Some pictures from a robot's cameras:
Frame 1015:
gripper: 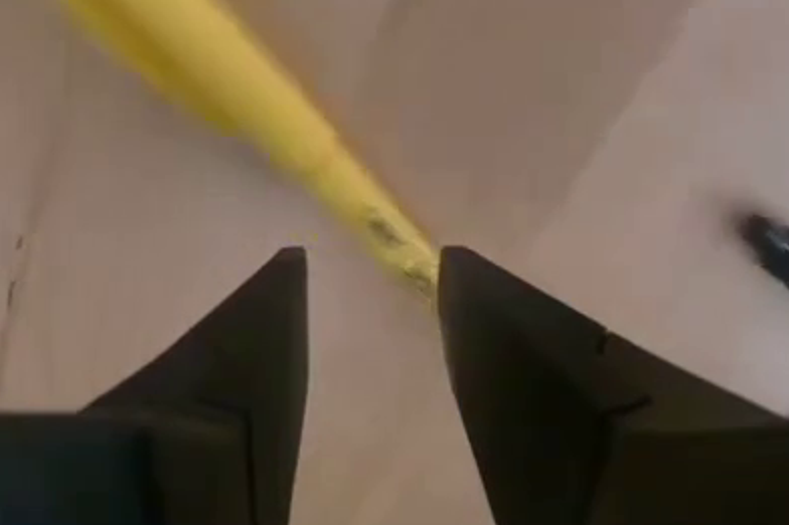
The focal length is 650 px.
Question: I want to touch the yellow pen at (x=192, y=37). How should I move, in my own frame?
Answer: Left by 26 millimetres; up by 42 millimetres; back by 3 millimetres

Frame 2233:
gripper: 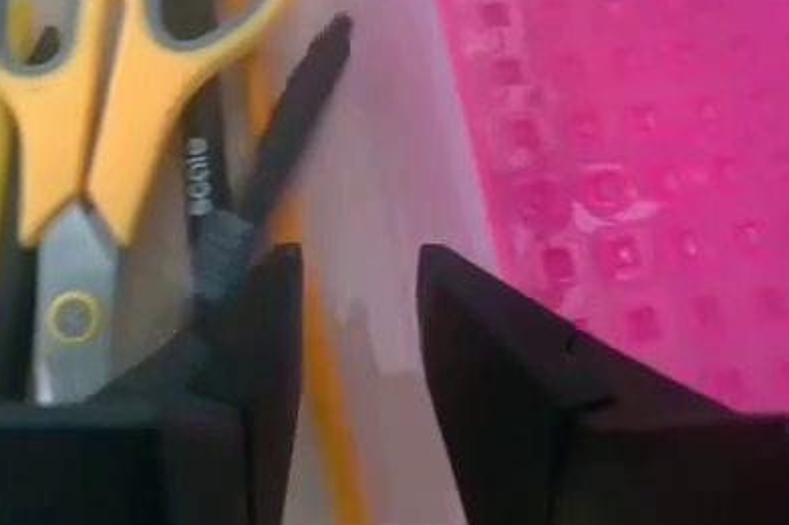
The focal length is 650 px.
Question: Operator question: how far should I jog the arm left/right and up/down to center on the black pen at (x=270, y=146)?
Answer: Left by 18 millimetres; up by 9 millimetres

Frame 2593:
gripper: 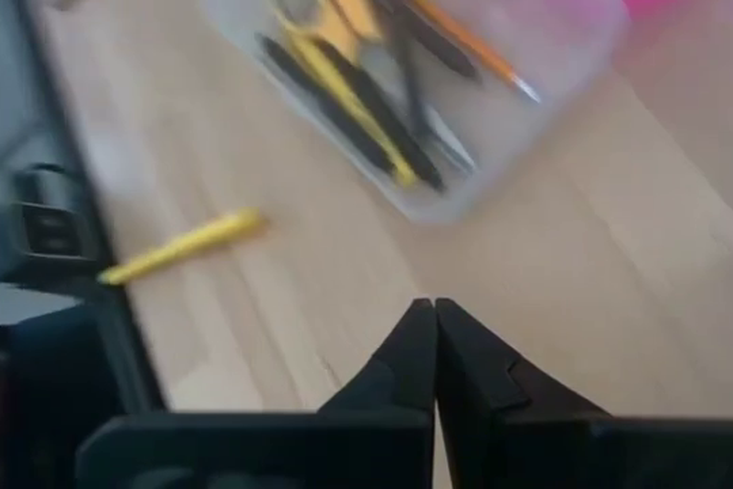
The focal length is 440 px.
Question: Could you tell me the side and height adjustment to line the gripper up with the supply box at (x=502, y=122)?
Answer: Right by 47 millimetres; up by 34 millimetres

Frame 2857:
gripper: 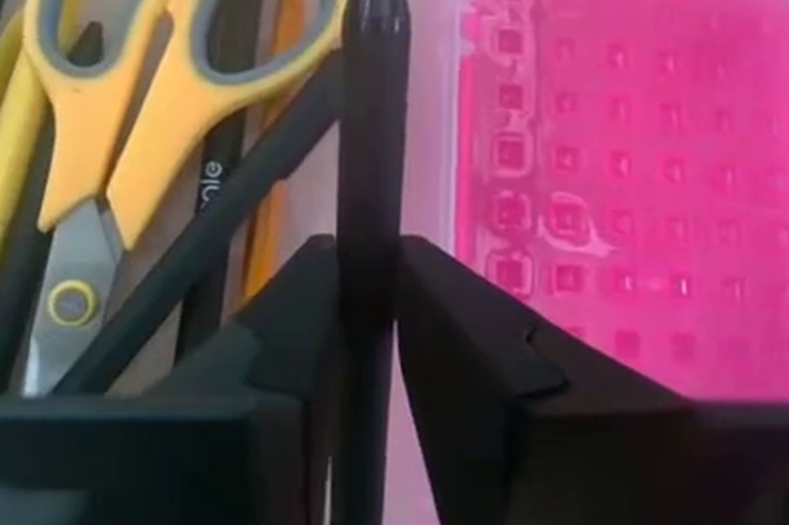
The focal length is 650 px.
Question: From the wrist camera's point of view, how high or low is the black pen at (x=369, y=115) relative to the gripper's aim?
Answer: Up by 32 millimetres

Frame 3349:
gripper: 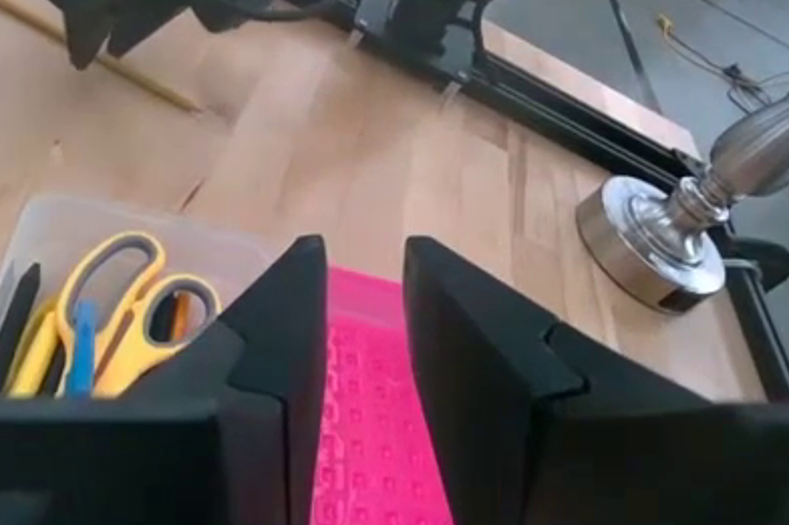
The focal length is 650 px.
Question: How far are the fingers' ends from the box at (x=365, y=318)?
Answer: 296 millimetres

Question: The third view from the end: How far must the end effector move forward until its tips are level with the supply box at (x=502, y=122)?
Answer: 138 millimetres

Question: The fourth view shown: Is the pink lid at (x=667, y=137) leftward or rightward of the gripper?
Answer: Right

